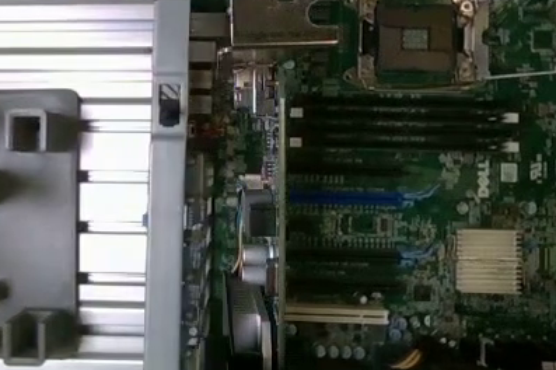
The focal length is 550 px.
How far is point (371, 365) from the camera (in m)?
0.381
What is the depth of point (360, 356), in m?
0.382
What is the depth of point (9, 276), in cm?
41.7
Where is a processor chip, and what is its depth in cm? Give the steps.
Pixel: (418, 37)
Endpoints: (378, 36), (456, 38)
Apparent size = sqrt((456 - 378)**2 + (38 - 36)**2) = 78 px
Real size ~ 5.6 cm
Depth = focal length * real size / apparent size = 550 * 5.6 / 78 = 39.5 cm
